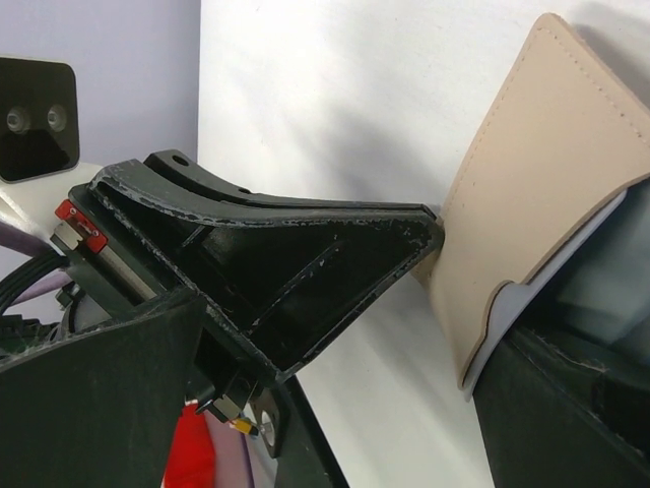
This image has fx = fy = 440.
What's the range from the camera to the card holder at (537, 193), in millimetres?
Its depth is about 111 millimetres.
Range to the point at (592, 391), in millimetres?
Estimated at 71 millimetres.
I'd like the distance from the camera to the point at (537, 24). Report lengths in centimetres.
I'd estimate 11 centimetres.
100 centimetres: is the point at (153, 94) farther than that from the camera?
No.
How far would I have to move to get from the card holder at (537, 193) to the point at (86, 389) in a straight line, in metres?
I'd say 0.11 metres.
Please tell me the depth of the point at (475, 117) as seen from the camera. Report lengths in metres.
Approximately 0.15 metres.
